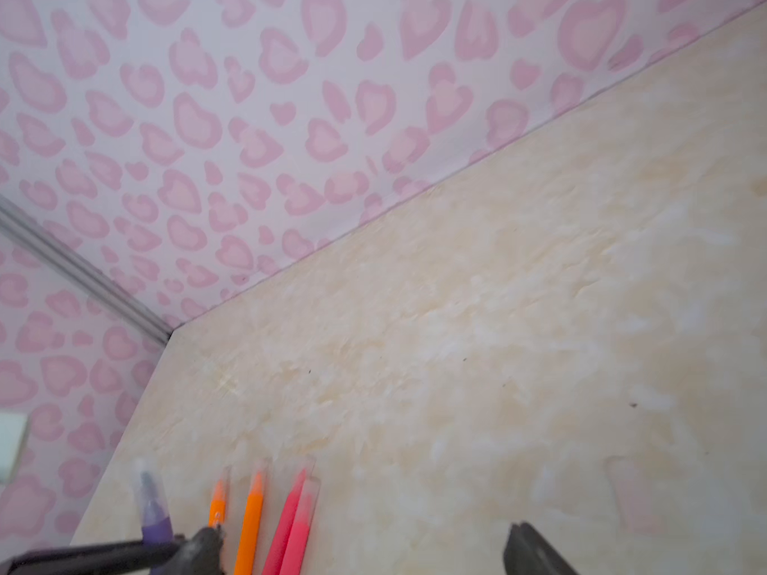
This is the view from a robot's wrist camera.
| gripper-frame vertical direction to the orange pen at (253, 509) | down |
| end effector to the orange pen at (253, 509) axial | 200 millimetres |
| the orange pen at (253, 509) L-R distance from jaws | 104 millimetres to the left |
